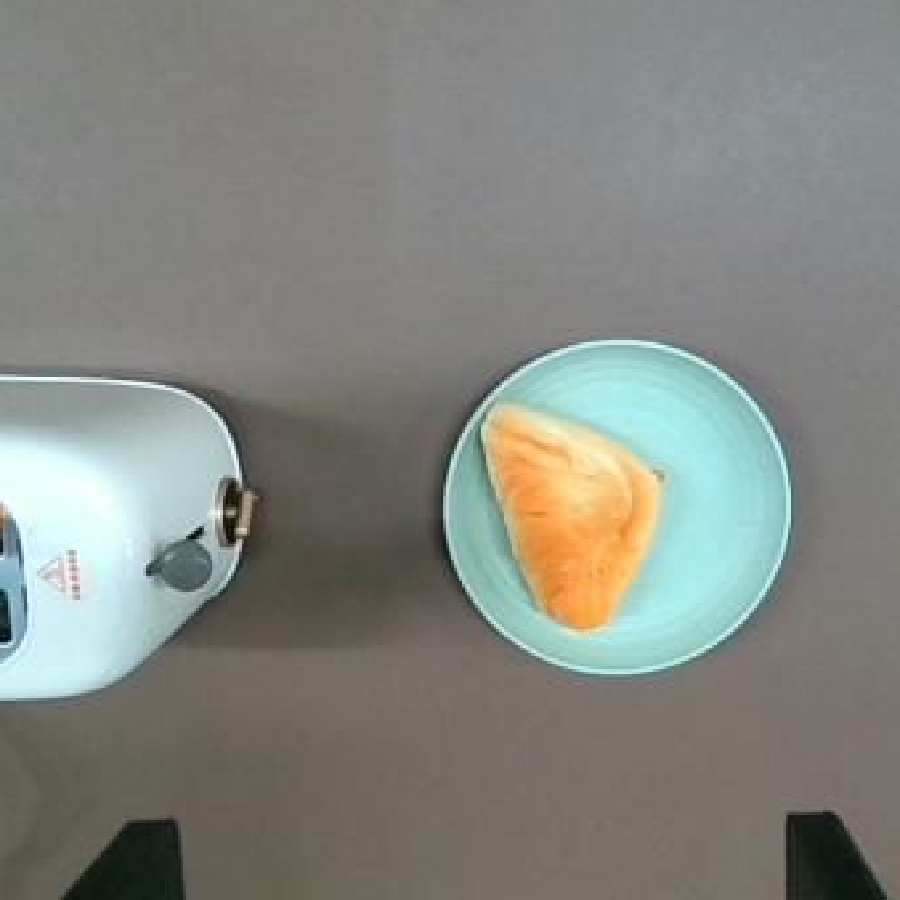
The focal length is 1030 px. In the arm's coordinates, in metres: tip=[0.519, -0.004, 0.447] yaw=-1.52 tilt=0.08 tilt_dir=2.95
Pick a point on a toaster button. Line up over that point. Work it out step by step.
Toaster button: pixel (184, 566)
Spot straight below the gripper: (558, 394)
Offset right in the image ≈ -0.172 m
Offset up in the image ≈ -0.059 m
Image right, in the arm's axes = (cos(yaw), sin(yaw)) = (cos(-1.52), sin(-1.52)) = (0.051, -0.999)
Image up, in the arm's axes = (-sin(yaw), cos(yaw)) = (0.999, 0.051)
Move = offset right * image right + offset up * image up = -0.172 * (0.051, -0.999) + (-0.059) * (0.999, 0.051) = (-0.068, 0.169) m
Goal = tip + move = (0.519, -0.004) + (-0.068, 0.169) = (0.451, 0.165) m
Length of the move = sqrt((-0.068)^2 + 0.169^2) = 0.182 m
Lined up before the move (within 0.02 m)? 0.182 >= 0.02, so no
